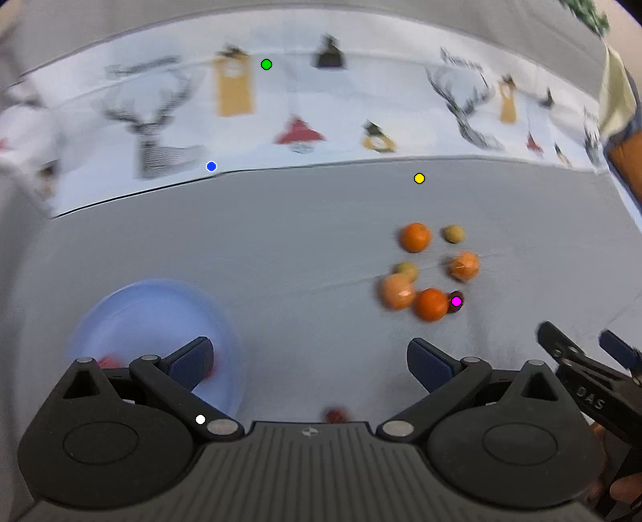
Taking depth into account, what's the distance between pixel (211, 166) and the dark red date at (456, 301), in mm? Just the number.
388

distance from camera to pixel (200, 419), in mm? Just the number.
61

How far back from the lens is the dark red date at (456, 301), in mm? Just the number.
316

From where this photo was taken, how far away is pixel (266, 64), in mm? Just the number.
406

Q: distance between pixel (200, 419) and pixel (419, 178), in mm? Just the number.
462

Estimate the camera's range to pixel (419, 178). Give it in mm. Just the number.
439

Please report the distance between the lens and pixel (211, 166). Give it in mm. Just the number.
417

